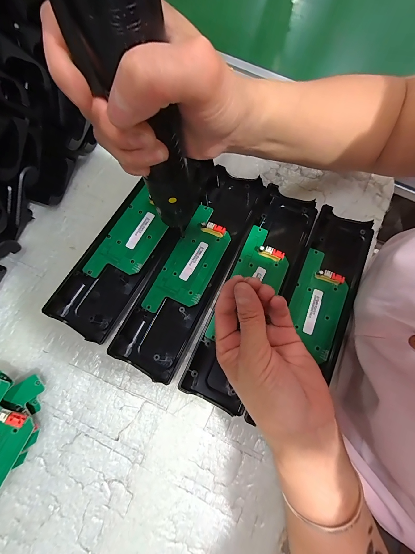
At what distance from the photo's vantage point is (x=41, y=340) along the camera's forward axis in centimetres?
25.8

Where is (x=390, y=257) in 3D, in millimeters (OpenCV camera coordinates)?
(145, -16, 194)

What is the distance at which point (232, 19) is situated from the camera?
2.331 feet

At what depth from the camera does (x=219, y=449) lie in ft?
0.771

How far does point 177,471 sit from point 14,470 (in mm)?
150

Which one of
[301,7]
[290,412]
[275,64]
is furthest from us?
[275,64]

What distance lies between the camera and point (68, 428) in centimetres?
23.6

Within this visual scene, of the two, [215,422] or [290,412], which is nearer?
[290,412]

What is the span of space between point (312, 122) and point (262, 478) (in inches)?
12.26

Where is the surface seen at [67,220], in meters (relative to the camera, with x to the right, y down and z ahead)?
(-0.169, -0.068, 0.292)

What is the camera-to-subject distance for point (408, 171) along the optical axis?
0.246m

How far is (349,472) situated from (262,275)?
175mm

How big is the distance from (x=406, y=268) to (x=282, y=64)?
0.936m

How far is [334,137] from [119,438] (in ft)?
1.109

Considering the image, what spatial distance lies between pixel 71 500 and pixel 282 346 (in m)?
0.236

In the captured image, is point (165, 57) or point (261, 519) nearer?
point (165, 57)

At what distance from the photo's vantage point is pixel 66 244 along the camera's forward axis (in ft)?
0.935

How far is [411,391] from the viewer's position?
6.11 inches

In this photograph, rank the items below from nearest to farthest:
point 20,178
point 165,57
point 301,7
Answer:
point 165,57 < point 20,178 < point 301,7

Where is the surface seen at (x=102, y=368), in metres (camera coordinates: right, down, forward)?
(-0.108, 0.094, 0.251)

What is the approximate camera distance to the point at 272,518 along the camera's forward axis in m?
0.224

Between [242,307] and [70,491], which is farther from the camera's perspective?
[70,491]

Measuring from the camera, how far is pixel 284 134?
188 millimetres
